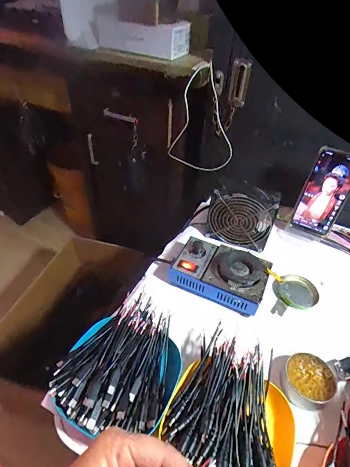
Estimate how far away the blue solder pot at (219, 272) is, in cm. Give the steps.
Edges: (173, 260), (262, 298)
True size ≈ 16.3 cm
Size in pixels = √((262 − 173)² + (298 − 260)²) = 97 px
Focal length ≈ 300 px
Depth = focal length × true size / size in pixels = 300 × 16.3 / 97 = 50.4 cm
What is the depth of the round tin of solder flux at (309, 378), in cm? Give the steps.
Edges: (309, 353), (309, 410)
True size ≈ 7.6 cm
Size in pixels = 410 − 353 = 57 px
Depth = focal length × true size / size in pixels = 300 × 7.6 / 57 = 40.0 cm
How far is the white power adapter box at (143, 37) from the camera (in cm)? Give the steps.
Edges: (97, 33), (190, 39)
True size ≈ 19.8 cm
Size in pixels = √((190 − 97)² + (39 − 33)²) = 93 px
Depth = focal length × true size / size in pixels = 300 × 19.8 / 93 = 63.9 cm
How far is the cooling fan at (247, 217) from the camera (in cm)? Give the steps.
Edges: (206, 219), (275, 219)
True size ≈ 12.9 cm
Size in pixels = 275 − 206 = 69 px
Depth = focal length × true size / size in pixels = 300 × 12.9 / 69 = 56.1 cm
